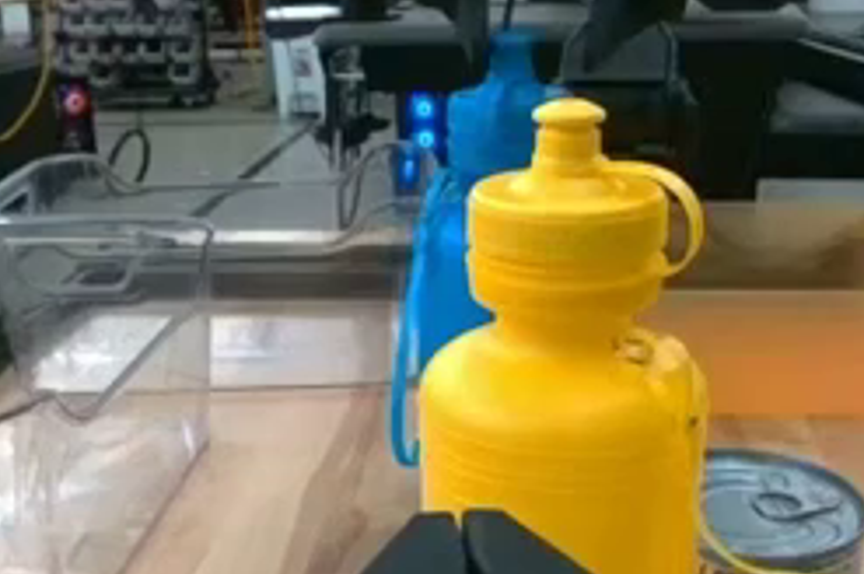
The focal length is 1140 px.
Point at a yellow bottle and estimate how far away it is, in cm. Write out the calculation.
Location: (564, 393)
Edges: (438, 353), (696, 372)
Size in pixels = sqrt((696 - 438)**2 + (372 - 353)**2) = 259 px
Actual size ~ 6.2 cm
Distance = focal length * actual size / size in pixels = 1140 * 6.2 / 259 = 27.3 cm
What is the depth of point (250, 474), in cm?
53.5
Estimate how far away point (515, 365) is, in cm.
26.7
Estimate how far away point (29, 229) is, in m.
0.601
